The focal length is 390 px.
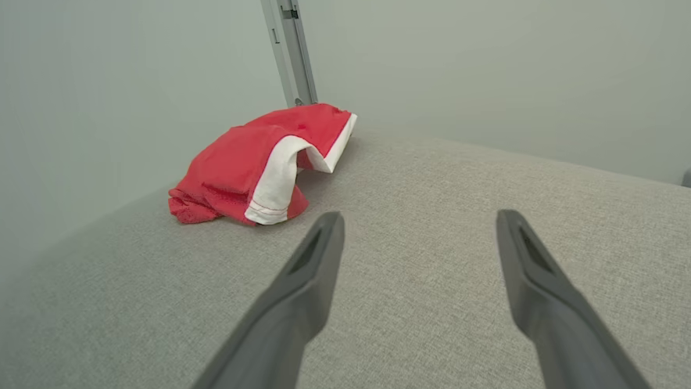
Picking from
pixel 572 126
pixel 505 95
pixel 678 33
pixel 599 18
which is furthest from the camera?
pixel 505 95

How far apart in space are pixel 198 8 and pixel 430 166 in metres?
0.692

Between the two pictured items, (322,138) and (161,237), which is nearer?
(161,237)

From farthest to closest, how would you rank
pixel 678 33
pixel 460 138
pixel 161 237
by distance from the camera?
pixel 460 138
pixel 678 33
pixel 161 237

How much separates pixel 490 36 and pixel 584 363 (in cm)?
80.0

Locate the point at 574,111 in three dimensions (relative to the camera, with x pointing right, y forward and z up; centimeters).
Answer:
(43.9, 68.5, 15.9)

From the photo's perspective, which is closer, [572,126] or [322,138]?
[322,138]

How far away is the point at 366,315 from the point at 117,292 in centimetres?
23.0

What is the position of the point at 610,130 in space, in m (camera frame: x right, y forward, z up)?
(0.493, 0.653, 0.120)

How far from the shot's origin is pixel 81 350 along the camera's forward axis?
32.3 centimetres

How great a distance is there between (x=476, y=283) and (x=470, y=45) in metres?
0.654

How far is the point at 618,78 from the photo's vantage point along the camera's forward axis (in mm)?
609

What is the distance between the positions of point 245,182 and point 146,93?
0.567m

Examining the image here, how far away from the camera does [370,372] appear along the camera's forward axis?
9.24 inches

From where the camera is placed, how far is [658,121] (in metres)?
0.592

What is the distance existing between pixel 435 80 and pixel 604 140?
385 millimetres

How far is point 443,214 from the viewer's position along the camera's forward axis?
350 millimetres

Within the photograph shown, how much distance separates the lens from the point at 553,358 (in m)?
0.067

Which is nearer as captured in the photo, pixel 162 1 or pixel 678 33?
pixel 678 33

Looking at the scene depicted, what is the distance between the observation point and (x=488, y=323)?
9.45 inches

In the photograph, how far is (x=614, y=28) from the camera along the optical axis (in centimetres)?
58.1

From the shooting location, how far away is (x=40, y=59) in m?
0.708

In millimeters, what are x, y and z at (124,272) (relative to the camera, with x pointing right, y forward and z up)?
(-200, 386, -72)
